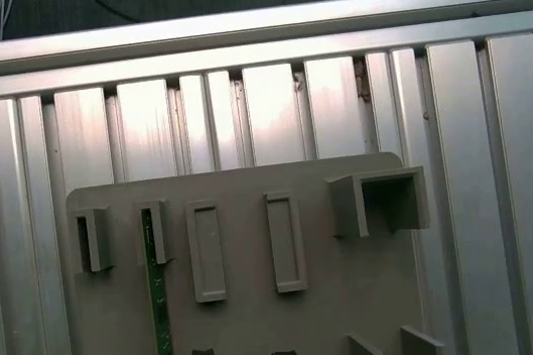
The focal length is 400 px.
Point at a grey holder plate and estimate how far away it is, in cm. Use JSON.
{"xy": [263, 281], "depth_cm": 24.0}
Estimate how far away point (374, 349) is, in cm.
20.9
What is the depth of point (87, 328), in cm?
24.1
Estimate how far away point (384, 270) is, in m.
0.24
